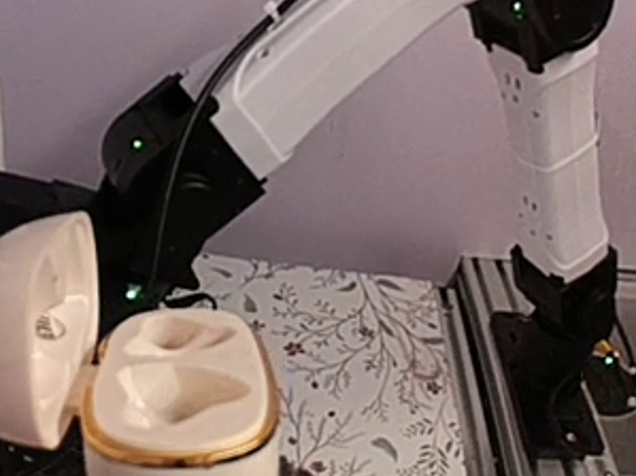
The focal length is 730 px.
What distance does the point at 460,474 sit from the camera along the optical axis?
1.763 feet

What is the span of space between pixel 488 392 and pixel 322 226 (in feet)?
0.923

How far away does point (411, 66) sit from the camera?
731 millimetres

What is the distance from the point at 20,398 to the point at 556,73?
1.353 ft

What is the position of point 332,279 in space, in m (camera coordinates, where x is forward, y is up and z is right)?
(0.759, -0.043, 0.016)

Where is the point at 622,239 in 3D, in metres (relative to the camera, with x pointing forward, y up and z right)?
(0.815, -0.010, 0.360)

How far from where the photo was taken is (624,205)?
794mm

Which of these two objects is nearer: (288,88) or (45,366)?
(45,366)

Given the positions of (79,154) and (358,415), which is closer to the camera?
(358,415)

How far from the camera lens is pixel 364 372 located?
24.92 inches

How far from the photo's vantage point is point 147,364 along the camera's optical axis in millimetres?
81

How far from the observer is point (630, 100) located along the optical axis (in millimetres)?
737

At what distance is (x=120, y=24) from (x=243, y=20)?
130 mm

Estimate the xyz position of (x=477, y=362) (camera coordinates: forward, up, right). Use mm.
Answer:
(670, -118, 151)

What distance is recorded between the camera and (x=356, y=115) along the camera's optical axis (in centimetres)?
75.6

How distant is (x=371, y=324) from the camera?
27.45 inches

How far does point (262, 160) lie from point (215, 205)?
0.033 m

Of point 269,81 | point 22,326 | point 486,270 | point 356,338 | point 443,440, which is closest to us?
point 22,326

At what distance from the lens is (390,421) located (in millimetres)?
582

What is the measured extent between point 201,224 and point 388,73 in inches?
17.17

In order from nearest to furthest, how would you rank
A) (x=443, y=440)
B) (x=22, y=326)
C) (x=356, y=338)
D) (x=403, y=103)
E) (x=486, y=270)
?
(x=22, y=326) < (x=443, y=440) < (x=356, y=338) < (x=403, y=103) < (x=486, y=270)

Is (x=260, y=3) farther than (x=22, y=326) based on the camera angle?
Yes

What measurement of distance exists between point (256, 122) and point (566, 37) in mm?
190
